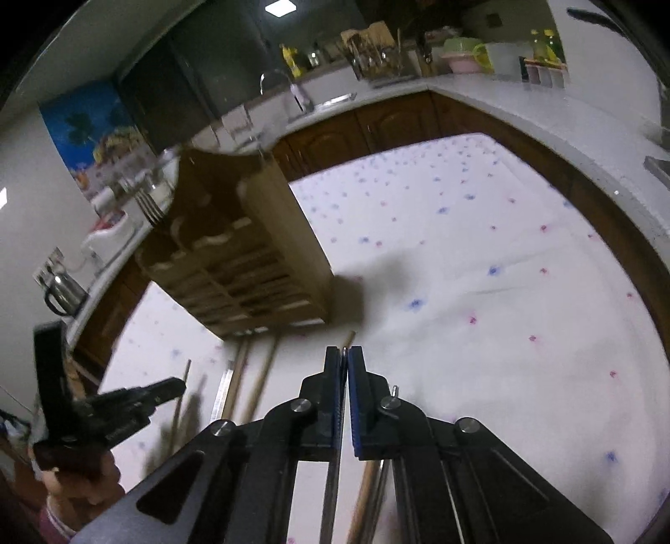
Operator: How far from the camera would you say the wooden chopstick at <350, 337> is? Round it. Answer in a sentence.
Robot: Judging by eye, the wooden chopstick at <350, 337> is 0.21m from the camera.
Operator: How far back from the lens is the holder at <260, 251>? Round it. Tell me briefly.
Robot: The holder at <260, 251> appears at a camera distance of 0.17m.
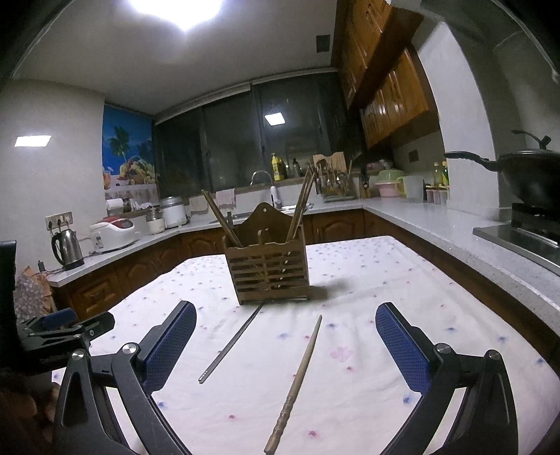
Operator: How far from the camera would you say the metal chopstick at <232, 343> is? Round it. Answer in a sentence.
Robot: Judging by eye, the metal chopstick at <232, 343> is 0.29m from the camera.
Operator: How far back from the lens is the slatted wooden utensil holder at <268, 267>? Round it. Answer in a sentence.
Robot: The slatted wooden utensil holder at <268, 267> appears at a camera distance of 0.38m.
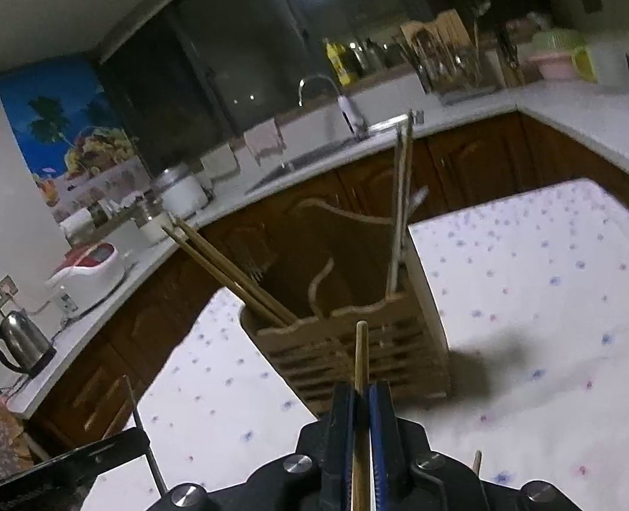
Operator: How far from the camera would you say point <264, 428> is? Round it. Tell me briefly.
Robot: Judging by eye, point <264, 428> is 0.36m from the camera.
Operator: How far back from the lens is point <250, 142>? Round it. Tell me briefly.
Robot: Point <250, 142> appears at a camera distance of 1.93m.
